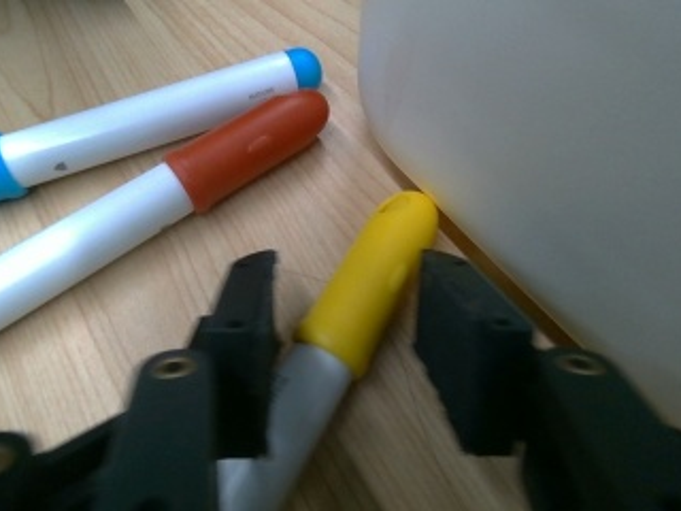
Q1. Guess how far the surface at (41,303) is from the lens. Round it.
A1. 0.11 meters.

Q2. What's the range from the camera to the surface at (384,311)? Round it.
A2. 0.10 meters.

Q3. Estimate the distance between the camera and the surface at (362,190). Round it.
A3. 0.13 meters.

